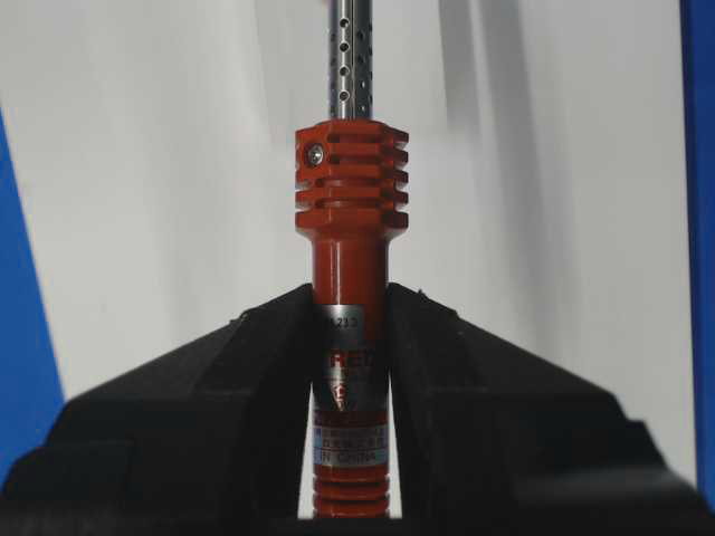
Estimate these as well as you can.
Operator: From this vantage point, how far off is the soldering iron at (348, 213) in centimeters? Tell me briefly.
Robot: The z-distance from the camera to the soldering iron at (348, 213) is 14.6 centimeters.
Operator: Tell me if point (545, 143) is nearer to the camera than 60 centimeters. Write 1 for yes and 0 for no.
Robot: 1
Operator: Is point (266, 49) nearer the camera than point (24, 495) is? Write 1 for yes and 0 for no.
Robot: 0
